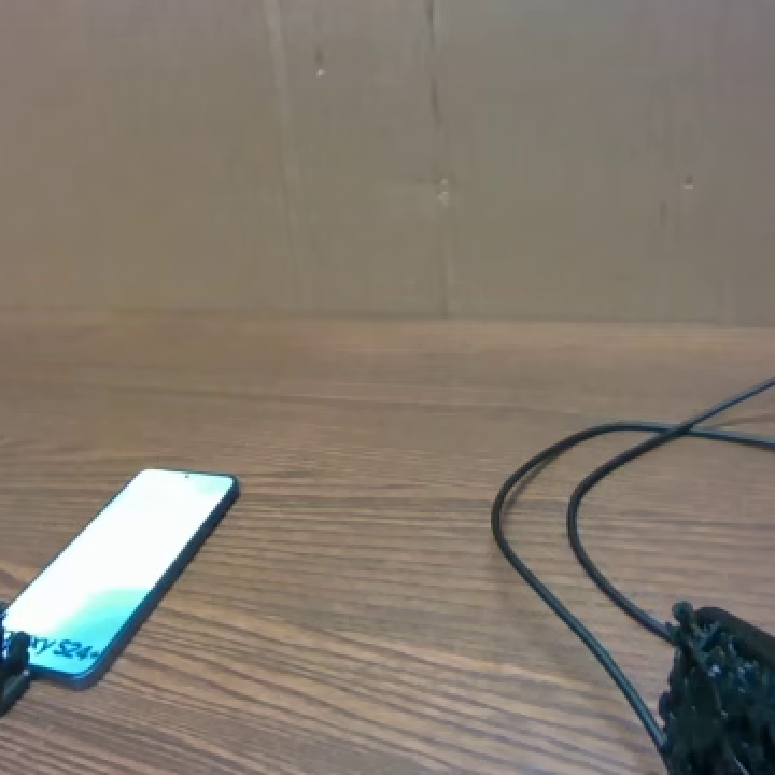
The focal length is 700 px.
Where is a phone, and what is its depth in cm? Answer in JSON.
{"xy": [87, 601], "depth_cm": 36.0}
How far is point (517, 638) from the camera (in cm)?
31.6
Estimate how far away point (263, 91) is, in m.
0.618
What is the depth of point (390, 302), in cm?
66.4
